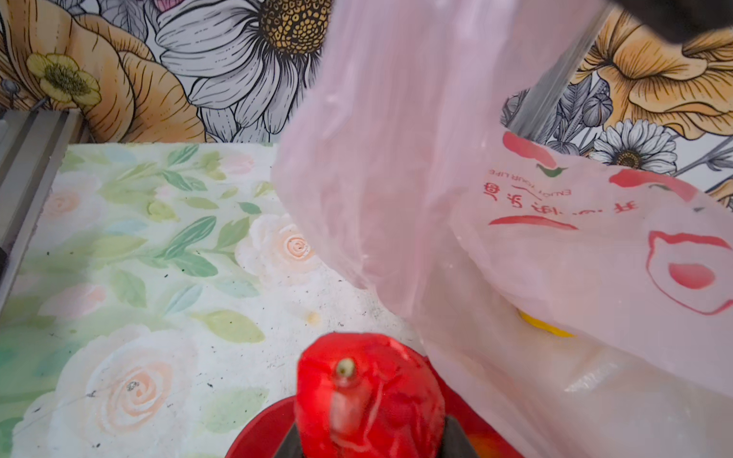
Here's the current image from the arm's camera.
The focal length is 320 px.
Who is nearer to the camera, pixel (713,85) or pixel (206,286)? pixel (206,286)
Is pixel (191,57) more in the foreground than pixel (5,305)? no
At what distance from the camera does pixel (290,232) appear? 36.3 cm
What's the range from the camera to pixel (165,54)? 41.6 cm
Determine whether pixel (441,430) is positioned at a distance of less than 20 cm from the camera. yes
